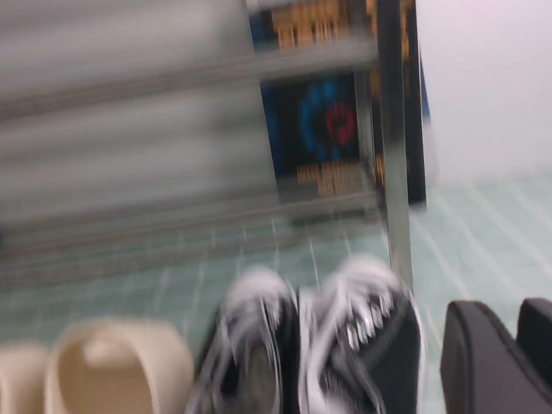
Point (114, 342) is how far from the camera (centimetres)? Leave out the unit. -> 42.1
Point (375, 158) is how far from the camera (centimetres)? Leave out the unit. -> 70.9
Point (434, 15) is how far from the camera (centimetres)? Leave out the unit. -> 77.1
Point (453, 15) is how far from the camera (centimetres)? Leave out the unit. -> 77.0
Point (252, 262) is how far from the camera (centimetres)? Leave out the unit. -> 70.5
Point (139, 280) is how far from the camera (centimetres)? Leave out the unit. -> 72.6
